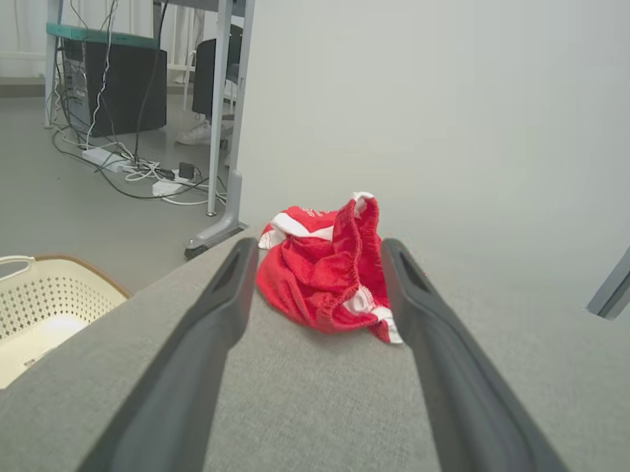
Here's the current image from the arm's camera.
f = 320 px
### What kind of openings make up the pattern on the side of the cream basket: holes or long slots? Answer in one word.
Holes

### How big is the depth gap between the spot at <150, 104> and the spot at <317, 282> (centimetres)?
About 159.5 centimetres

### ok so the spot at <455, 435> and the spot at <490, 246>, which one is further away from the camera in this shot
The spot at <490, 246>

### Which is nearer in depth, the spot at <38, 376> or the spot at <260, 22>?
The spot at <38, 376>

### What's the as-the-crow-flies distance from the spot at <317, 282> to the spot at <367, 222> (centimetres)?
About 7.8 centimetres

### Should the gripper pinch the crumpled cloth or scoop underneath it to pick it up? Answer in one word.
Pinch

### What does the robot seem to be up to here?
It seems to be reaching to pick up a crumpled piece of fabric from the grey surface.

